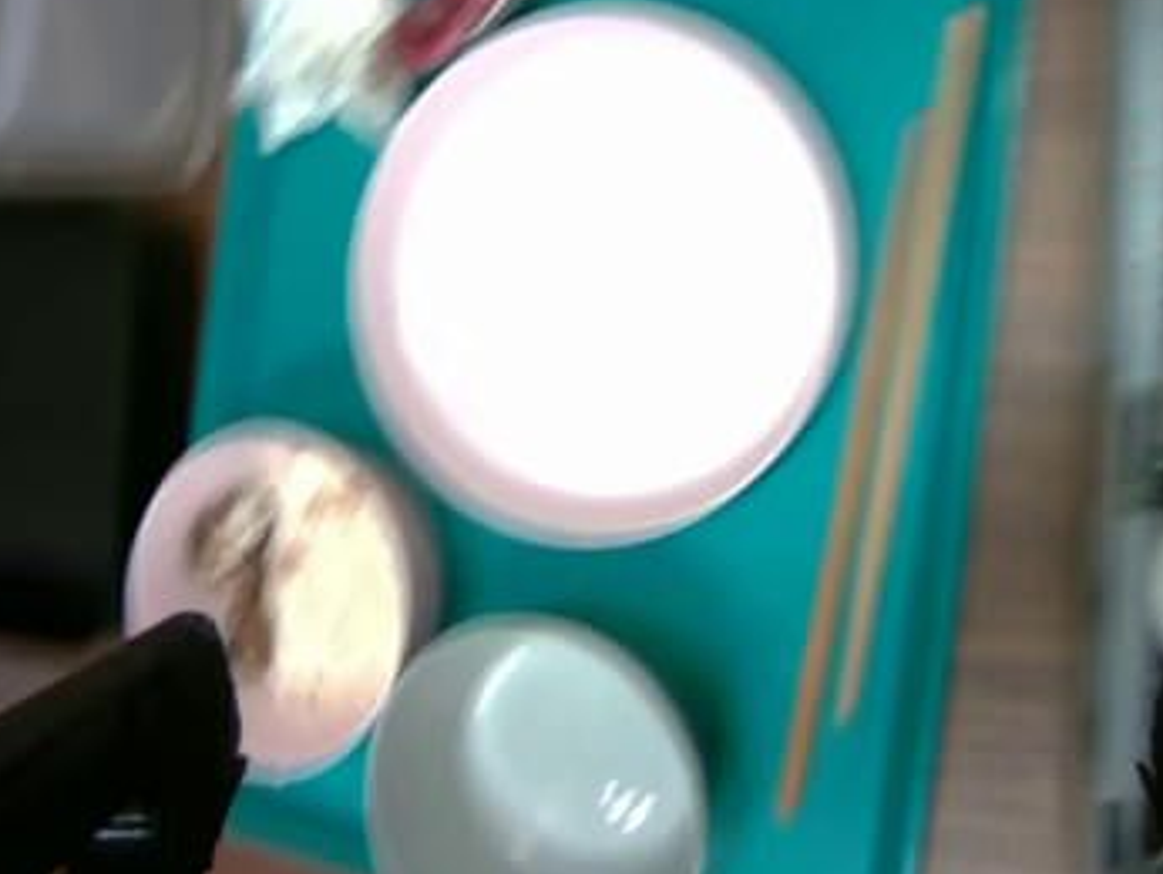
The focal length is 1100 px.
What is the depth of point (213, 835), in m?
0.092
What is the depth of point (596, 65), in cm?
39.2
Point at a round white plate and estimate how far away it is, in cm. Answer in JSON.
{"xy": [606, 253], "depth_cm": 39.7}
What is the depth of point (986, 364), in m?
0.350
